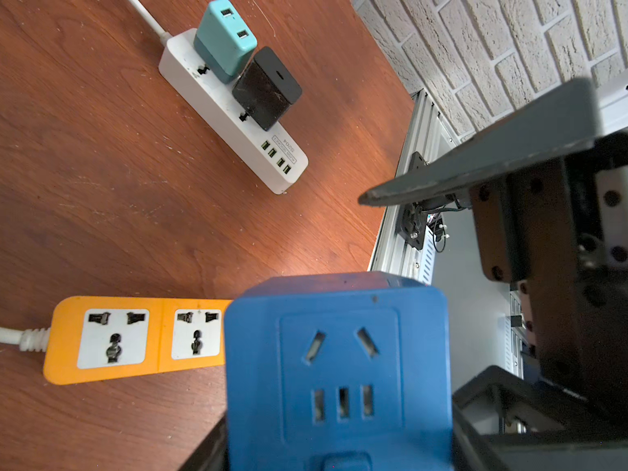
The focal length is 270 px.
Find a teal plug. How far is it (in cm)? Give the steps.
Pixel: (225, 41)
Endpoints: (200, 56), (245, 23)
Span in pixels = sqrt((245 - 200)^2 + (56 - 23)^2) = 56 px
Physical span ≈ 5.0 cm
Distance from the camera = focal length * physical span / span in pixels = 270 * 5.0 / 56 = 24.1 cm
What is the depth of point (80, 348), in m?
0.164
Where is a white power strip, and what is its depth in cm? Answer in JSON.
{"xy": [268, 150], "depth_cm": 28.7}
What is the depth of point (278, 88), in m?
0.251
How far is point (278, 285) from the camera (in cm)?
8.8
